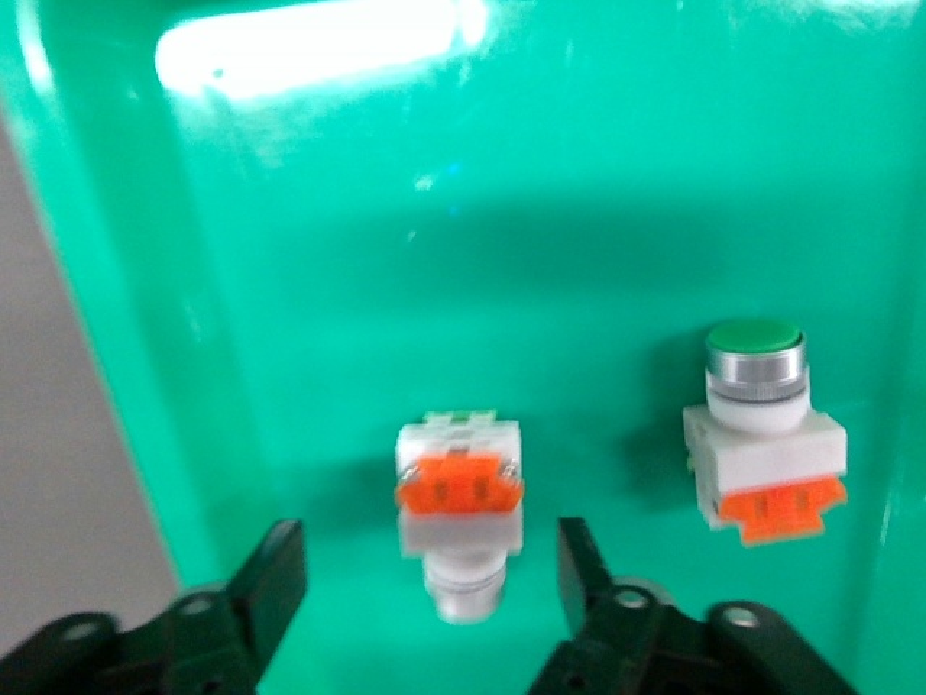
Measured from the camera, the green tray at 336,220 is 16.4 cm away.
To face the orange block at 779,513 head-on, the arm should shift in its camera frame up.
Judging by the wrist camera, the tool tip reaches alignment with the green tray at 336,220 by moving up.
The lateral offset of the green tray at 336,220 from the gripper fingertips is 2.8 cm left.
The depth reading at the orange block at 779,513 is 16.5 cm.
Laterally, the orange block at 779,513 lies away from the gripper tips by 10.3 cm right.
